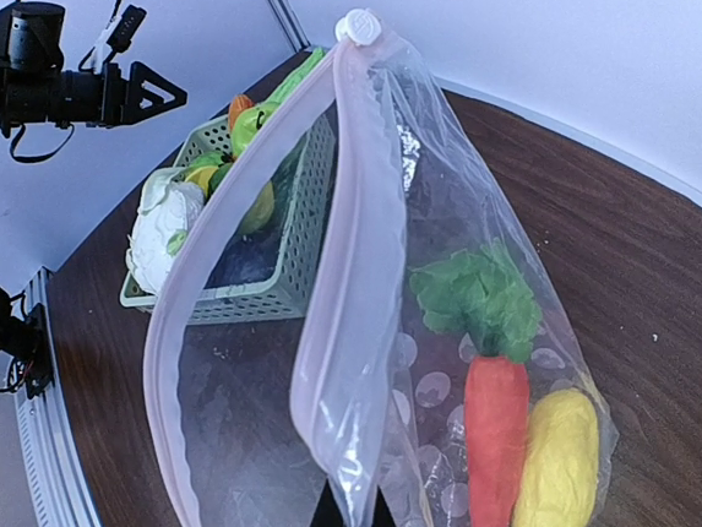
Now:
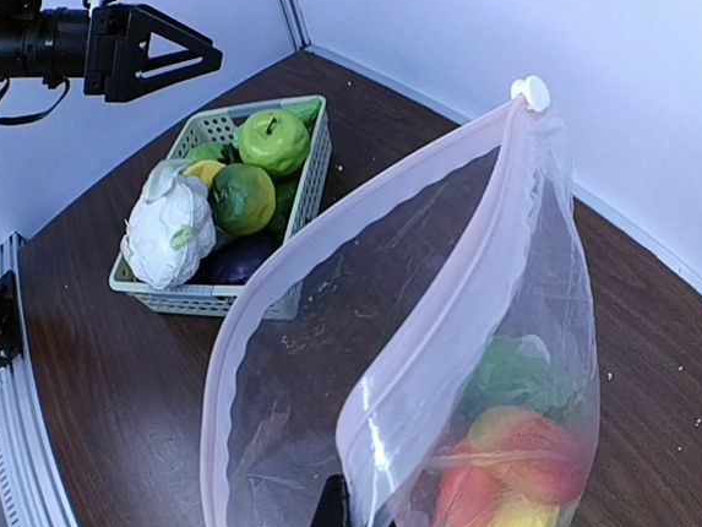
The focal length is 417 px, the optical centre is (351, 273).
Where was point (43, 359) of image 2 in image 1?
[72, 384]
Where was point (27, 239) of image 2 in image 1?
[54, 272]
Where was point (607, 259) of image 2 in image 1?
[636, 210]
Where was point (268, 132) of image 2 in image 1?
[258, 127]
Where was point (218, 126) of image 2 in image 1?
[219, 135]
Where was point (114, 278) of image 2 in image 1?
[124, 295]
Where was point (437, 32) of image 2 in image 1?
[424, 5]
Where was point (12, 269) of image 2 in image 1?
[41, 301]
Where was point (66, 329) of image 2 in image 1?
[92, 352]
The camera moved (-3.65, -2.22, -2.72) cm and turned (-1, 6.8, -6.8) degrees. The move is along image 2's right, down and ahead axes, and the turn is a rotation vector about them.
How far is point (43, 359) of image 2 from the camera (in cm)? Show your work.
Same point in image 1: (72, 384)
Lens distortion: too large to triangulate
Estimated depth ~ 46.9 cm
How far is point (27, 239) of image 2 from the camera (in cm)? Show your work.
Same point in image 1: (54, 272)
Lens distortion: too large to triangulate
Estimated depth ~ 67.7 cm
